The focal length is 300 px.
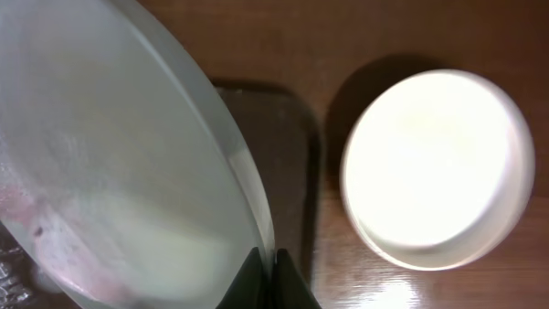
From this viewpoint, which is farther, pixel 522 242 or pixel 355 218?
pixel 522 242

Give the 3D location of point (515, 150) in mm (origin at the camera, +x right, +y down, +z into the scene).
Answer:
(242, -4, 300)

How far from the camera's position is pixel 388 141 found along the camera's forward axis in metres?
0.297

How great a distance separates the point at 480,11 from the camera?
1.034 ft

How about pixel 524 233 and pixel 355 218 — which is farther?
pixel 524 233

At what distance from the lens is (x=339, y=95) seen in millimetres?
297

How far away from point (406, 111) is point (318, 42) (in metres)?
0.111

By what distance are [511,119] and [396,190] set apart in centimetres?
12.9

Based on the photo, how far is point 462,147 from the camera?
307mm

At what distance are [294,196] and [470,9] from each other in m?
0.270

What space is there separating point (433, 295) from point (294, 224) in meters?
0.167

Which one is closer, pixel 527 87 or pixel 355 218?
pixel 355 218

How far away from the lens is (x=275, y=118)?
0.287 metres

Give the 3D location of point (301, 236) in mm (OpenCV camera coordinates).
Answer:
(27, 80, 291)

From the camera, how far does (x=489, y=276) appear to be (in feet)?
1.042

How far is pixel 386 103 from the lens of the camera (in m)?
0.277

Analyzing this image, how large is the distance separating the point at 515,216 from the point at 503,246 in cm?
4.2

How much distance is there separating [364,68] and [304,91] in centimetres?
6.7

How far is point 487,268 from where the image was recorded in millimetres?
317

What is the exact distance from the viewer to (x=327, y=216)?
294 mm

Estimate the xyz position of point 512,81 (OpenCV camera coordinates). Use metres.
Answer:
(0.254, -0.078, 0.319)
